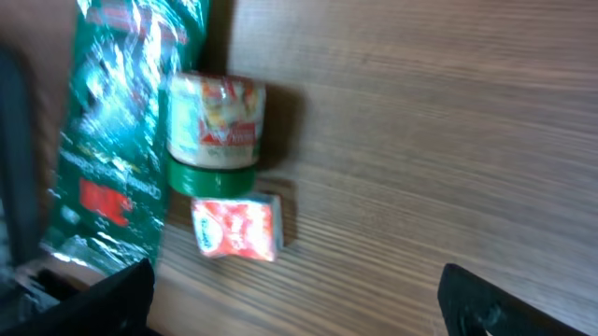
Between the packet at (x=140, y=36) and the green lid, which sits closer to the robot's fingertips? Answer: the green lid
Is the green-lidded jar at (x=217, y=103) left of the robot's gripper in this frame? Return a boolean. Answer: true
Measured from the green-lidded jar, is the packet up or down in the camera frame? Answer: up
